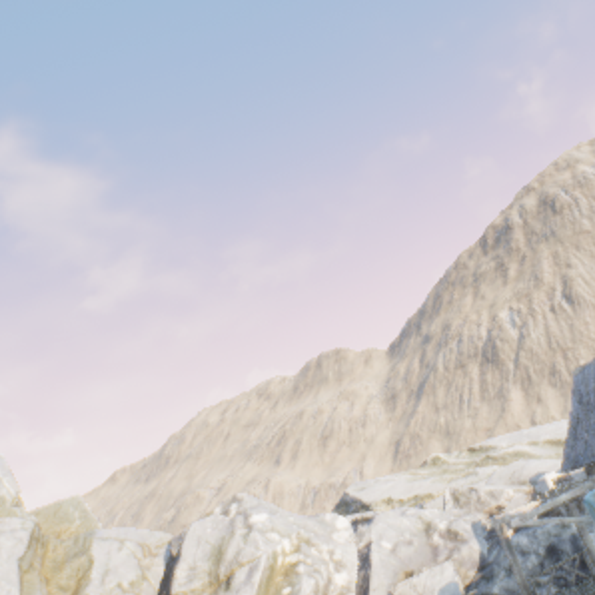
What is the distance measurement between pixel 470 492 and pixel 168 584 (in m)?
13.2

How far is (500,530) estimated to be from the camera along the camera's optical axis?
75.2 ft

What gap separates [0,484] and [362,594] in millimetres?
14635

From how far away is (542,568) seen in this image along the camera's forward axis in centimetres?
2446

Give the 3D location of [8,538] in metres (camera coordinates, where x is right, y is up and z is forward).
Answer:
(-9.71, -8.03, 27.27)

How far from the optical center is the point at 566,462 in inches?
918

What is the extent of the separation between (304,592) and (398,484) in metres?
16.4

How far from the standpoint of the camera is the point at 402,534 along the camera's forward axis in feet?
93.3

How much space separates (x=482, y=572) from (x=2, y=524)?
17.7 meters

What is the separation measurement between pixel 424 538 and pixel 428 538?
166 millimetres

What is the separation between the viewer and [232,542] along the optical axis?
2729cm

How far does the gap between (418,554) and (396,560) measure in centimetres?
106

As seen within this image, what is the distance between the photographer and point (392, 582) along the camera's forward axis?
2612cm

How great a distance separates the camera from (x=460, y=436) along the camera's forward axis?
82289 mm

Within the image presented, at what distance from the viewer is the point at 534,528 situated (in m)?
26.7

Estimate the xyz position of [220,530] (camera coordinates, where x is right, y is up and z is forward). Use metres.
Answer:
(-2.52, -8.64, 28.20)

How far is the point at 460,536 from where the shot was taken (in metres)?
27.8

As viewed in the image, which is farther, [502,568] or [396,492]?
[396,492]

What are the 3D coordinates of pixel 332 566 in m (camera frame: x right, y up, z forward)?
(1.72, -9.65, 26.40)
